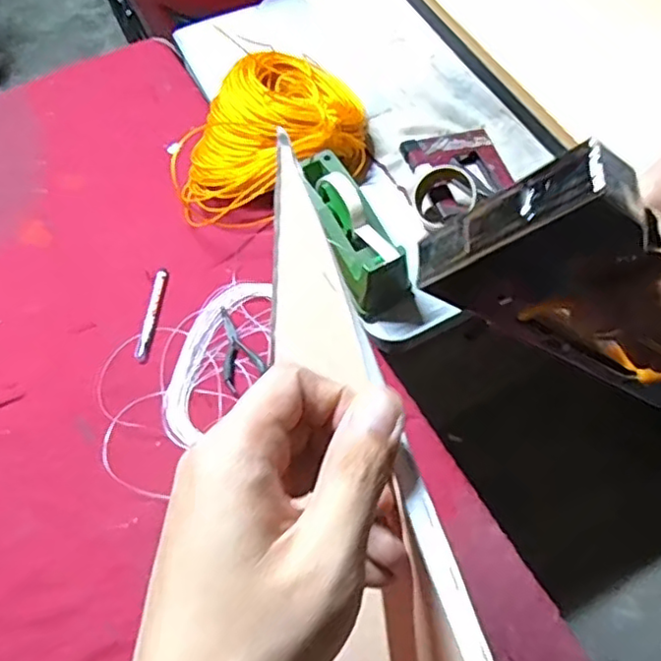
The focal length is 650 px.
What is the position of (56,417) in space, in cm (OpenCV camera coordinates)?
(-31.9, 10.1, 75.1)

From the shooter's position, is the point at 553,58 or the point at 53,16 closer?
the point at 553,58

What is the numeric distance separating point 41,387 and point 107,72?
56.9cm

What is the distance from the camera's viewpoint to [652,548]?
52.77 inches

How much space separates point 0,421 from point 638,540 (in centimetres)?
123.7

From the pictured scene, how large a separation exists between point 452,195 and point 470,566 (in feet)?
1.60

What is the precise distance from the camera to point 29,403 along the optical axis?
76.1 centimetres

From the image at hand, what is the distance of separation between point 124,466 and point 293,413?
1.825ft

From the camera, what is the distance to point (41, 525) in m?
0.69

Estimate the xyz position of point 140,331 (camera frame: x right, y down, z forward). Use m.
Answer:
(-0.238, 0.002, 0.805)

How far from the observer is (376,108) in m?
1.01

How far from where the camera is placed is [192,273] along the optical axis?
848 millimetres

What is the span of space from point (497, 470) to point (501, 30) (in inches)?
35.28

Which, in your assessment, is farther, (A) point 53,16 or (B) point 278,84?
(A) point 53,16

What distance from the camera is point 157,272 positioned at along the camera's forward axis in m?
0.84

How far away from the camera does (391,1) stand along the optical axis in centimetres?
112.0

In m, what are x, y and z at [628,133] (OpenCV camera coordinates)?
(0.559, -0.370, 1.211)

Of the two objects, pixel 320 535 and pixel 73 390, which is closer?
pixel 320 535

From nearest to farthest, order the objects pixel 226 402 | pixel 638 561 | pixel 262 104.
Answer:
pixel 226 402 < pixel 262 104 < pixel 638 561

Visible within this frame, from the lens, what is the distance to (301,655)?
18.5 centimetres

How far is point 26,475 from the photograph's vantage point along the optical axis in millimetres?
717

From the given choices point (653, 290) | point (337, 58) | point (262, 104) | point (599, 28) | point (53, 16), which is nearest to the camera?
point (653, 290)

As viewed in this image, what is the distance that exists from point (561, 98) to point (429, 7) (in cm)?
33.0
